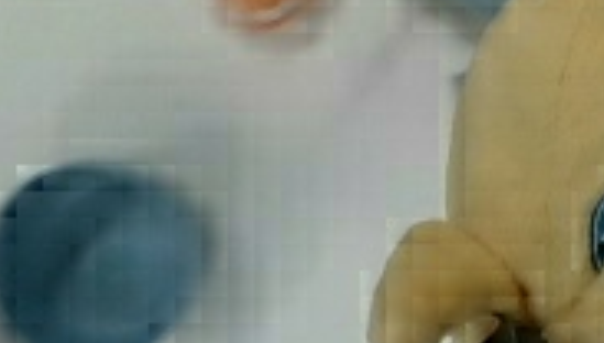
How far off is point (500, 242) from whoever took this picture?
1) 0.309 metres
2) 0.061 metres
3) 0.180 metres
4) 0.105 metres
3
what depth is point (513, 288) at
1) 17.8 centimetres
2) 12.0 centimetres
1
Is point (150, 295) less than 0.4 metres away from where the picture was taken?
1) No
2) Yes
1
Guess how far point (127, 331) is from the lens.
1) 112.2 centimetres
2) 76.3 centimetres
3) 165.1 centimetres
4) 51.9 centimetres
4
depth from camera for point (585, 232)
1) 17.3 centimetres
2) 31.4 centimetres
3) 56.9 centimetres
1
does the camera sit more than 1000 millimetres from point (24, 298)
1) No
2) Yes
1
